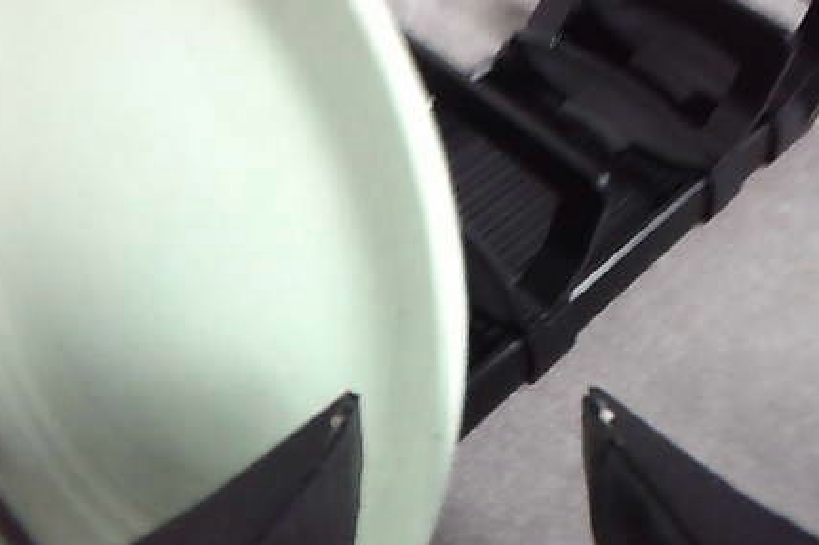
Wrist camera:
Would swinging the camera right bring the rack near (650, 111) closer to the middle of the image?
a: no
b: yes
b
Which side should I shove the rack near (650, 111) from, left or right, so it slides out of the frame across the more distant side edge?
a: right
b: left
a
